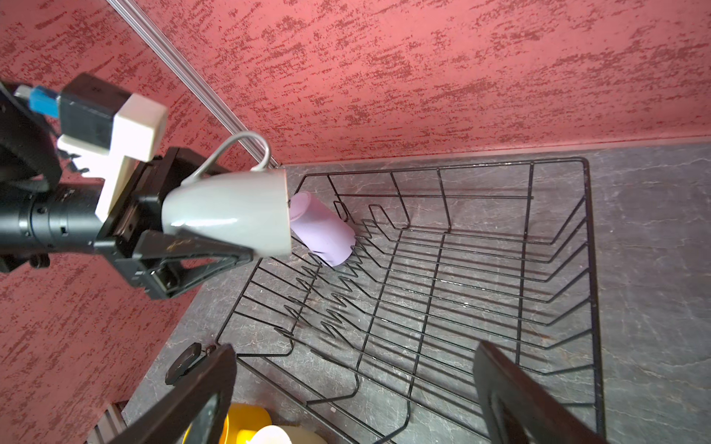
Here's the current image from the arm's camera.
Query: Sideways, where's the lilac tumbler compared to the fingertips, in cm? Digits only. Positive means left.
Result: 4.9
Query: The rack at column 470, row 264 — left of the gripper or not? Yes or no?
Result: No.
Query: Robot self-check: advance 20 cm in gripper direction; still short of the lilac tumbler? Yes or no?
Result: Yes.
Query: How much approach distance remains between the fingertips and the rack, in cm? Digits only.
Result: 25.8
